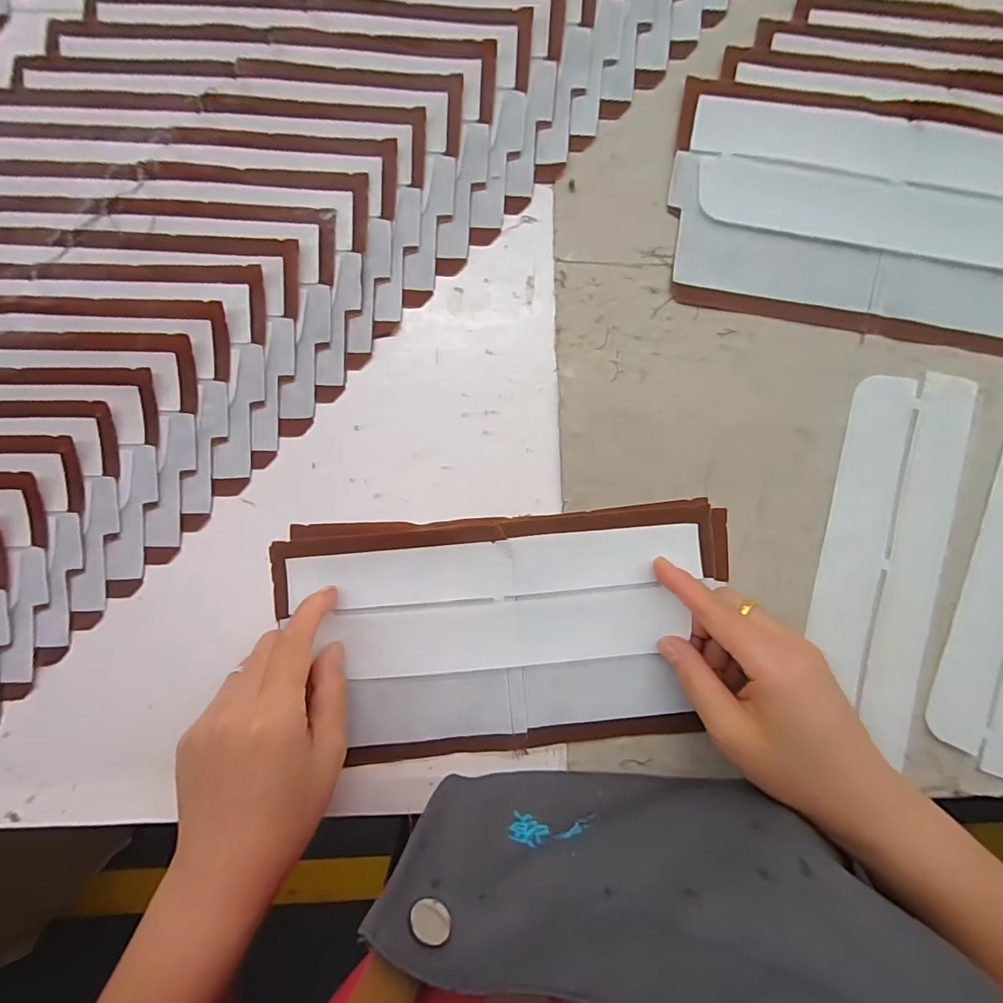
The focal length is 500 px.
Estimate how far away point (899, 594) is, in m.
0.287
